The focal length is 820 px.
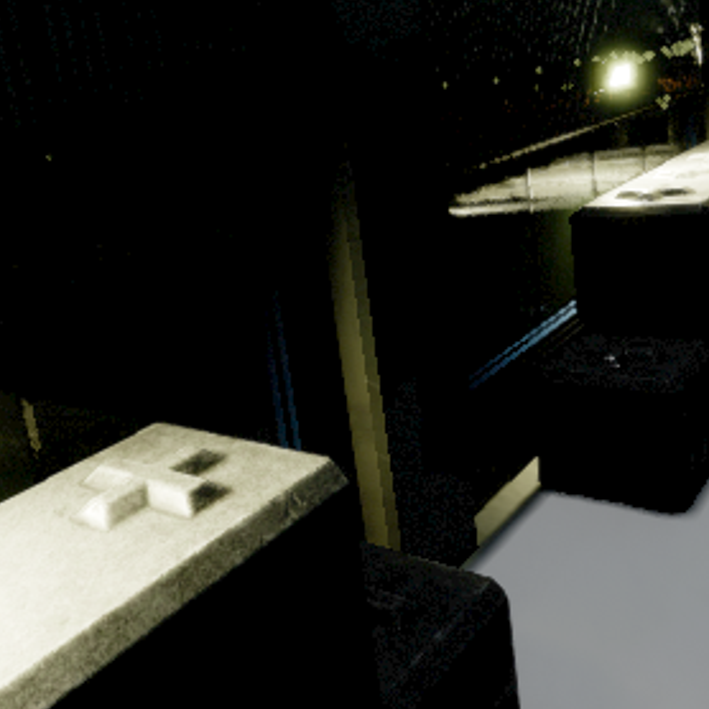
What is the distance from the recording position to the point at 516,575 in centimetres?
564

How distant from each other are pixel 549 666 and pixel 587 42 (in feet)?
17.8

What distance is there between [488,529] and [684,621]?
4.59 feet

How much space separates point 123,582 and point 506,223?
524 centimetres

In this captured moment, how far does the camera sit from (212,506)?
2.57m

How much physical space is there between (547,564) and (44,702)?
433 cm

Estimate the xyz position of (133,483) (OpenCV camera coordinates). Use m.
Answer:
(-0.74, 0.42, 2.64)

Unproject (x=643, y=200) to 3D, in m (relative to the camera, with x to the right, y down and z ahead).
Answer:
(2.15, -1.23, 6.80)

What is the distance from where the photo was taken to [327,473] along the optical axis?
278 cm

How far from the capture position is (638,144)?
9.36 meters

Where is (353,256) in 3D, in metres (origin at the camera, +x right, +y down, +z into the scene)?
(-0.04, -0.55, 4.56)

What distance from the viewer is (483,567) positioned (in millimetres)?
5728

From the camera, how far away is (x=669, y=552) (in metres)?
5.78

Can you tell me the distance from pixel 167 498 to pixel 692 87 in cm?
975

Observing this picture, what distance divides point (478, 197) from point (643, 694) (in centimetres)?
342

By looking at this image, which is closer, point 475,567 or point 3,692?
point 3,692

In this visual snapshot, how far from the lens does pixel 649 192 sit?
6.84 metres

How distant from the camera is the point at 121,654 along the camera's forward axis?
2.02 m

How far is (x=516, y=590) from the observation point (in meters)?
5.47
